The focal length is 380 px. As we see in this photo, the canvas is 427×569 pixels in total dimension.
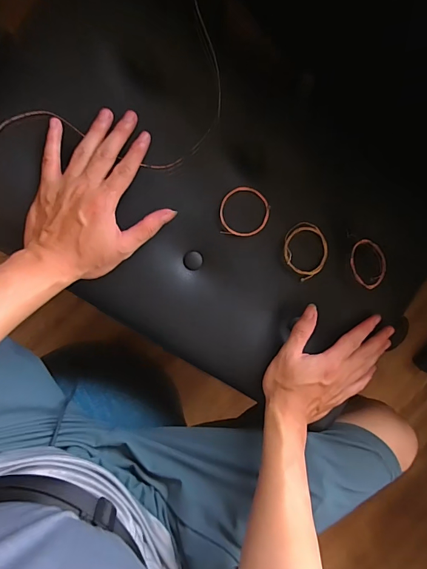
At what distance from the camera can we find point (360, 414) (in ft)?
1.745

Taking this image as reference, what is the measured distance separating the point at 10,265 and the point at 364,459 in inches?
18.28

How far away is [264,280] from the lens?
0.437 m

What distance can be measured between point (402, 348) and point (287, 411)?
0.837 m

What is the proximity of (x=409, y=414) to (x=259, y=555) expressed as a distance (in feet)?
3.304

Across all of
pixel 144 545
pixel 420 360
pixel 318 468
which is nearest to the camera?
pixel 144 545

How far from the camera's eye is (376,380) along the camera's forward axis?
1152 millimetres

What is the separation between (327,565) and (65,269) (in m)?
1.288

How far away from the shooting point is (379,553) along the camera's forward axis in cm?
120.1

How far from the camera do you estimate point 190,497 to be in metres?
0.441

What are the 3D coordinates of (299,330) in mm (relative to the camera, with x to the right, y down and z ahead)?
(97, 52, 427)

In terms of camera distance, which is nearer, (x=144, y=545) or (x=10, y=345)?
(x=144, y=545)

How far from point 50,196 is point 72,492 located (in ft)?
0.962

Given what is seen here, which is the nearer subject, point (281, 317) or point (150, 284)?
point (150, 284)

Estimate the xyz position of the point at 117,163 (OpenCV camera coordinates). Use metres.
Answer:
(-0.097, -0.122, 0.382)

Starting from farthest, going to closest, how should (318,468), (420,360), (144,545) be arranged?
(420,360) > (318,468) > (144,545)

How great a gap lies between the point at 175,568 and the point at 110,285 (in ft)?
1.075

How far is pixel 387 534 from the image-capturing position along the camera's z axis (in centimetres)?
121.1

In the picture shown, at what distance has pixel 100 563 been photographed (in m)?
0.273

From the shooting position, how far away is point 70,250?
0.363 m

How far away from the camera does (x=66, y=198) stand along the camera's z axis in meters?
0.365

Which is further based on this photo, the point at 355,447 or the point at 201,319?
the point at 355,447

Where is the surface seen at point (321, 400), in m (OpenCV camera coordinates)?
(0.125, 0.134, 0.436)
